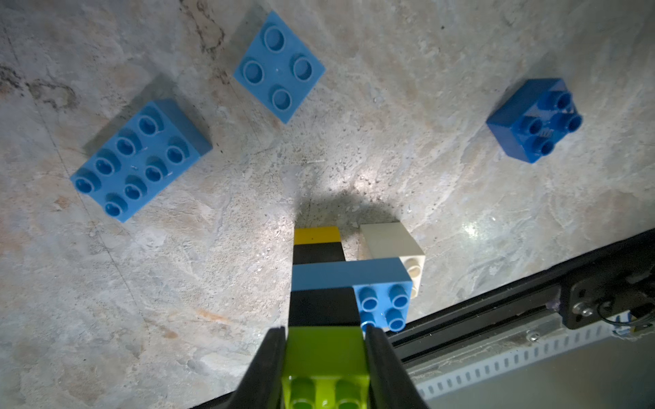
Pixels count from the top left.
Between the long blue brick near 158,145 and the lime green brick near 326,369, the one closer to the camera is the lime green brick.
